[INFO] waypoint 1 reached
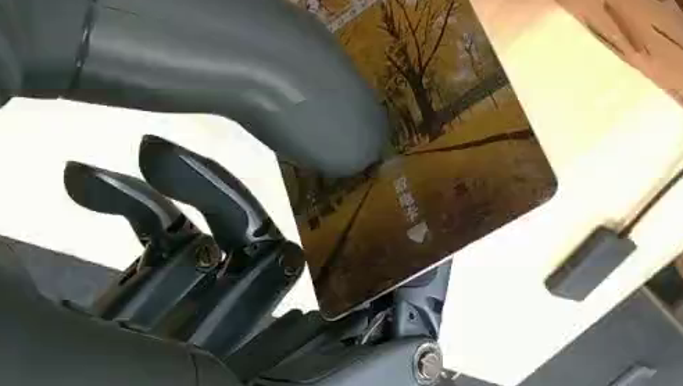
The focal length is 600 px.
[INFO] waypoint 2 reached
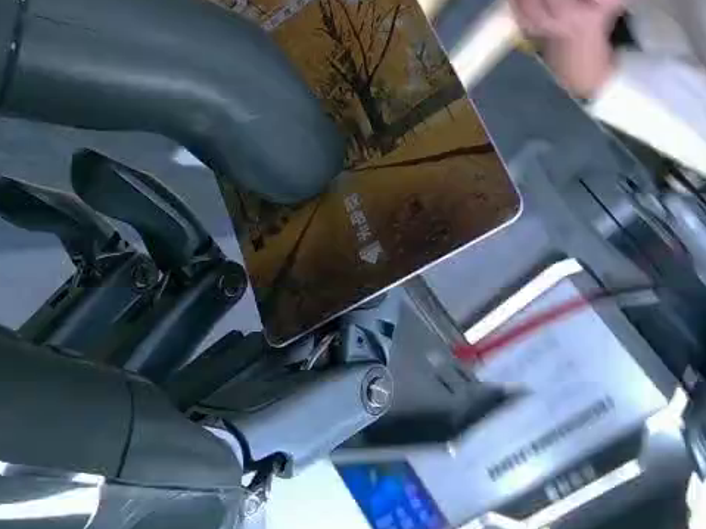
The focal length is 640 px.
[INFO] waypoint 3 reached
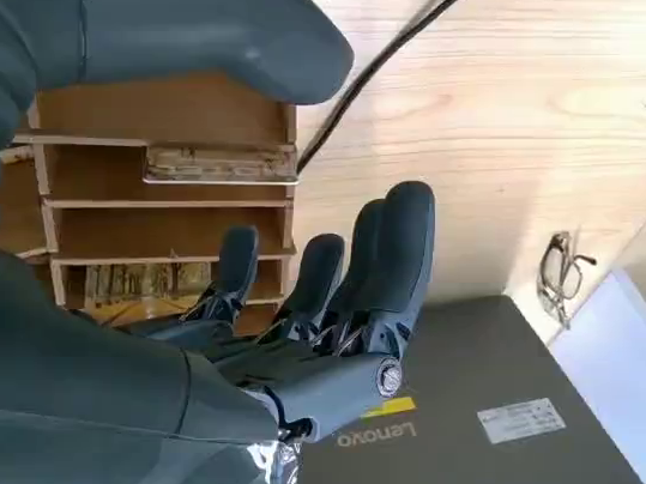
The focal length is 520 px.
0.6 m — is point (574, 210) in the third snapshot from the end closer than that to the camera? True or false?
true
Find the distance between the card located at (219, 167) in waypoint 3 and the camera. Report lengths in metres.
roughly 0.195 m
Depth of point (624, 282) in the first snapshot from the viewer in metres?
roughly 0.537 m
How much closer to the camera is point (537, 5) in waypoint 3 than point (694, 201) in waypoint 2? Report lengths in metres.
1.655 m
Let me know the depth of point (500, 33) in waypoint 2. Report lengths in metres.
roughly 0.572 m
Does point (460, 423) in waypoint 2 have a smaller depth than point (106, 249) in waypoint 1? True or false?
false
